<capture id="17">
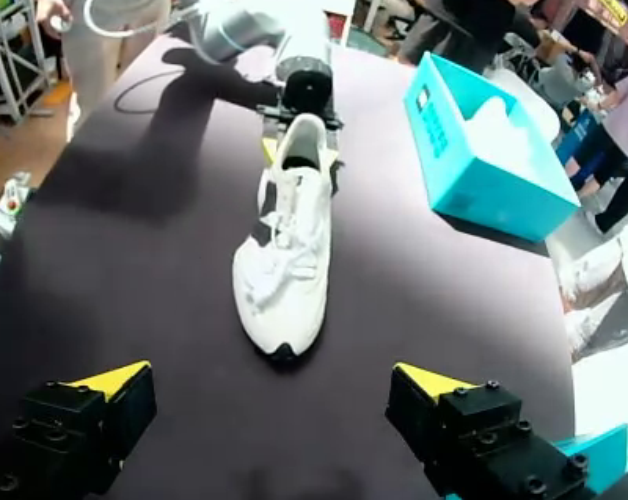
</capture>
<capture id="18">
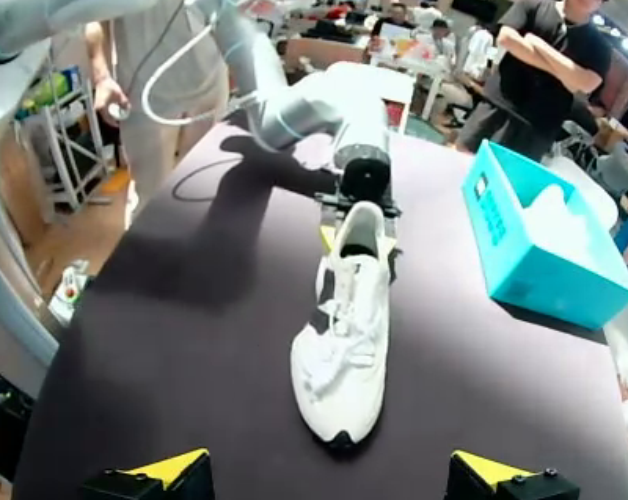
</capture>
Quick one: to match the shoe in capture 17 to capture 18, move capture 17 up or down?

Down.

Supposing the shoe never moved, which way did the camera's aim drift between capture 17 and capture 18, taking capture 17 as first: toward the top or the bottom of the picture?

The top.

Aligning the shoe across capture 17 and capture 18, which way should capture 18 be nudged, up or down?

Up.

